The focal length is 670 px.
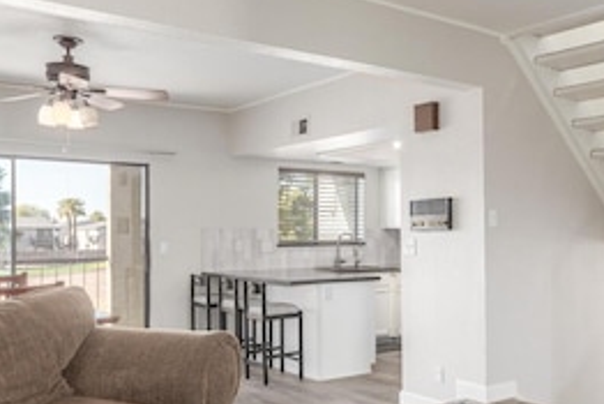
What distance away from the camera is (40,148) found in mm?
6276

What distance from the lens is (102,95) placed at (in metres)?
4.70

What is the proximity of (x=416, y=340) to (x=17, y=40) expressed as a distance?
328 cm

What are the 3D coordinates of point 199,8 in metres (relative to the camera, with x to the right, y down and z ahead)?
(-0.44, -0.88, 3.27)

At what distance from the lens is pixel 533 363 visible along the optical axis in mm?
4312

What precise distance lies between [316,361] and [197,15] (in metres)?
3.23

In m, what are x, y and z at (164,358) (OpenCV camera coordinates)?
(-0.48, 0.58, 2.54)

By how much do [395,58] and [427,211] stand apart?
1129mm

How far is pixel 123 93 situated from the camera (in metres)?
4.49

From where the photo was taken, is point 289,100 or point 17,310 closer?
point 17,310

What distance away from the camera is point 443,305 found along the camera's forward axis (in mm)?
4428

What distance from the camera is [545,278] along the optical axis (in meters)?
4.40

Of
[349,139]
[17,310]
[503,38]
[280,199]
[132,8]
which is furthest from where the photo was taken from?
[280,199]

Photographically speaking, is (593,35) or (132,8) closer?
(132,8)

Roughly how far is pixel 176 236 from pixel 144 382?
4378 mm

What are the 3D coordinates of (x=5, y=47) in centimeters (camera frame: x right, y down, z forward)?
(-193, -102, 493)

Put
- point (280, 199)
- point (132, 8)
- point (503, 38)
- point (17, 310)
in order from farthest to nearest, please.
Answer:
1. point (280, 199)
2. point (503, 38)
3. point (132, 8)
4. point (17, 310)

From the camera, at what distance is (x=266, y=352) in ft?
17.7

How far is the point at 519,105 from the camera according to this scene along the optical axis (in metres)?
4.39

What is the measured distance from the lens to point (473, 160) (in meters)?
4.25

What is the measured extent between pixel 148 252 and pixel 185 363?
437 cm

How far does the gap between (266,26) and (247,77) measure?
85.4 inches

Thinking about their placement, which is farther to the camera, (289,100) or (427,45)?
(289,100)
